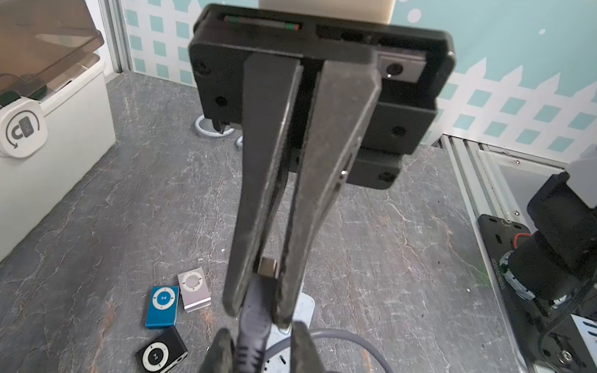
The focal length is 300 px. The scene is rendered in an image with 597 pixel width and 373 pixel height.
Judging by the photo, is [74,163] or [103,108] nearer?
[74,163]

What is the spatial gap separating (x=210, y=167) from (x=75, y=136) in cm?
19.0

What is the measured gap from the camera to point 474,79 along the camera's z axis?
591 mm

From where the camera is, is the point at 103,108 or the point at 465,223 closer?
the point at 103,108

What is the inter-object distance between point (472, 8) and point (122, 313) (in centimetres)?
64.5

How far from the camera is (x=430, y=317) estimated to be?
0.37 meters

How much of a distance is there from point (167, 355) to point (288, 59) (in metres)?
0.28

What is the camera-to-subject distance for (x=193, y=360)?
282 millimetres

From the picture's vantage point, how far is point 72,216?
1.150 ft

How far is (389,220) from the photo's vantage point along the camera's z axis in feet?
1.54

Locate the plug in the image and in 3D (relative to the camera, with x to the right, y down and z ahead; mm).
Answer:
(256,310), at (-13, 35, 90)

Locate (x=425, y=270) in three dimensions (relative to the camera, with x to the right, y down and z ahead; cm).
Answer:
(16.1, 10.1, 41.9)

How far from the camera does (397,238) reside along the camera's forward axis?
44.8cm

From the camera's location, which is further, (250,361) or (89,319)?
(89,319)

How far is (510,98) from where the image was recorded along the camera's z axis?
0.61 metres

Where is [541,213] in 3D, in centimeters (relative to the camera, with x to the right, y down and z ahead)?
(26.3, 2.6, 37.1)

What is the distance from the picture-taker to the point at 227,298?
0.09 meters

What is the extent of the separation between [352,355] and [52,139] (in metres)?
0.40
